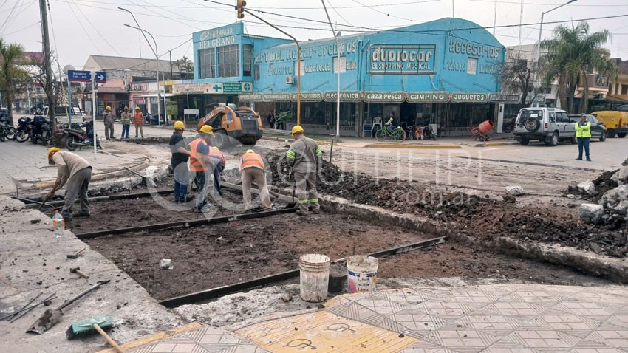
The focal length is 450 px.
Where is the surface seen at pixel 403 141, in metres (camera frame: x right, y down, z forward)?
(4.93, -1.94, 24.88)

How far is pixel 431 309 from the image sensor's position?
14.4 feet

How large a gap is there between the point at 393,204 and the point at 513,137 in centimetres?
2157

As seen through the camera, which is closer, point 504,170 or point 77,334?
point 77,334

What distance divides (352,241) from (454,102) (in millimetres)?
20745

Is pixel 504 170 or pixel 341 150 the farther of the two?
pixel 341 150

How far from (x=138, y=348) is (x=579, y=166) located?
15.6 meters

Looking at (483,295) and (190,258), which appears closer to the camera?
(483,295)

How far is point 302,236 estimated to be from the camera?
293 inches

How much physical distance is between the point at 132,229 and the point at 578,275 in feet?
21.7

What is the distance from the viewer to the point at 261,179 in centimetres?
930

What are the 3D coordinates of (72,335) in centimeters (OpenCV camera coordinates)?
(-201, 132, 372)

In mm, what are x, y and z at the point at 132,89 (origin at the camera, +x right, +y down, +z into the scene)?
(-21356, -10221, 52875)

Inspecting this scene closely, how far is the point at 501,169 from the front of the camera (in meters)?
14.6

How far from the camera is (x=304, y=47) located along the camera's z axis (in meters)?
30.9

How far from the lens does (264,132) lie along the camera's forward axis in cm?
3059

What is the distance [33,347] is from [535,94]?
108 feet

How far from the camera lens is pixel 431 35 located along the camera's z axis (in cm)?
2647

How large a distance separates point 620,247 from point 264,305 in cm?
479

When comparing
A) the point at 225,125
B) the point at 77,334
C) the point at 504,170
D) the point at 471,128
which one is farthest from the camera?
the point at 471,128

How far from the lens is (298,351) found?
3598 millimetres

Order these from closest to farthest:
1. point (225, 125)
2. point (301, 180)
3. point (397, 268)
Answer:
point (397, 268), point (301, 180), point (225, 125)

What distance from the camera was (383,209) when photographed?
874 centimetres
